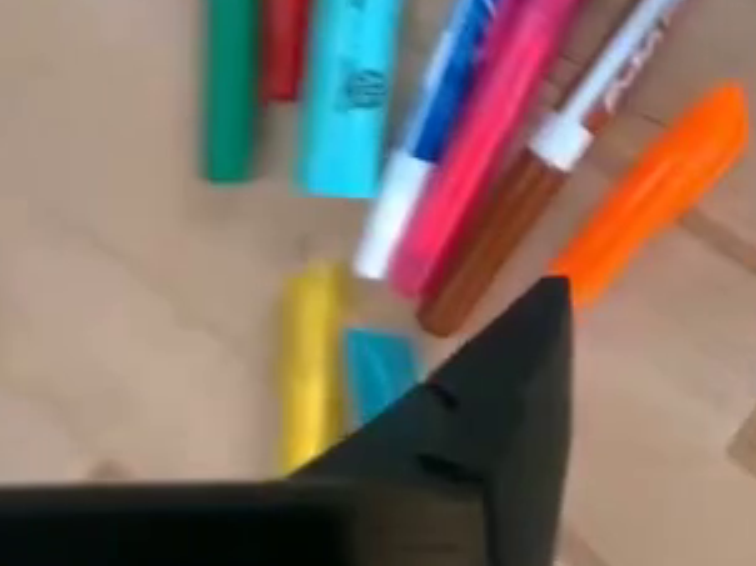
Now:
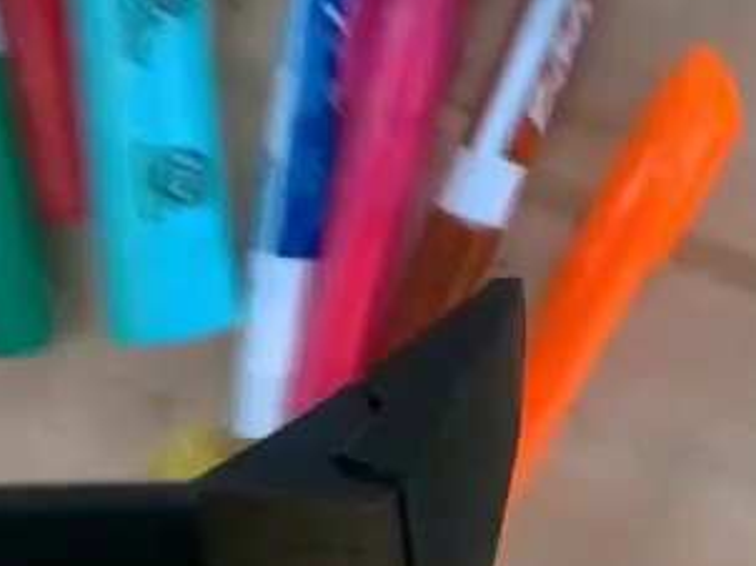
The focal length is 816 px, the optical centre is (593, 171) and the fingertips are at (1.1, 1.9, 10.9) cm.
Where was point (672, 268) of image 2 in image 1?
[676, 230]
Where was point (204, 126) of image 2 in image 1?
[384, 58]
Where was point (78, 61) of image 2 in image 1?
out of view
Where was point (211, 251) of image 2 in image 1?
[369, 143]
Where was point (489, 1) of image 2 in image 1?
[593, 16]
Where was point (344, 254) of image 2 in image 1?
[456, 165]
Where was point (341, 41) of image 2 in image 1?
[489, 22]
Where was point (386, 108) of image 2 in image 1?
[508, 74]
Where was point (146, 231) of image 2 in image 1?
[335, 118]
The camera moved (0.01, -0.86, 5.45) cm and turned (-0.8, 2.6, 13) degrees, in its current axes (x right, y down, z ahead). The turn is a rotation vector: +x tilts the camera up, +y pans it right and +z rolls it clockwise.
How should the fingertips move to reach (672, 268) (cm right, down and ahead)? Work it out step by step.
Match in image 1: (676, 230)
Lens distortion: small
Corrected for the turn = (676, 230) rotated by (0.8, -2.6, -13) degrees = (649, 203)
Shift in y = 203 - 268 = -65 px
Pixels from centre = 203 - 171 = 32 px
Depth = (focal length * move down - pixels from centre * move ahead) / shift = (816 * (-0.86) - 32 * 5.45) / (-65) = (-701.76 - 174.4) / (-65) = -876.16 / (-65) = 13.5 cm
Right of the camera = (x - centre x) * depth / focal length = (672 - 593) * 13.5 / 816 = 1.3 cm
Down from the camera = (y - centre y) * depth / focal length = (268 - 171) * 13.5 / 816 = 1.6 cm
Offset = (right, down, depth) - fingertips = (1.3, 1.6, 13.5) - (1.1, 1.9, 10.9) = (0.2, -0.3, 2.6) cm
Is that point where the fingertips would close? no
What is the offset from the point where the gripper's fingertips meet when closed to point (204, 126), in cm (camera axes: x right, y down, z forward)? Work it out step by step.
Match in image 1: (384, 58)
Lens distortion: small
Corrected for the turn = (384, 58) rotated by (0.8, -2.6, -13) degrees = (322, 100)
Shift in x = 322 - 204 = 118 px
Pixels from centre = 322 - 593 = -271 px
Depth = (focal length * move right - pixels from centre * move ahead) / shift = (816 * 0.01 - (-271) * 5.45) / 118 = (8.16 - (-1476.95)) / 118 = 1485.11 / 118 = 12.6 cm
Right of the camera = (x - centre x) * depth / focal length = (204 - 593) * 12.6 / 816 = -6.0 cm
Down from the camera = (y - centre y) * depth / focal length = (126 - 171) * 12.6 / 816 = -0.7 cm
Offset = (right, down, depth) - fingertips = (-6.0, -0.7, 12.6) - (1.1, 1.9, 10.9) = (-7.1, -2.6, 1.7) cm
Is that point where the fingertips would close? no
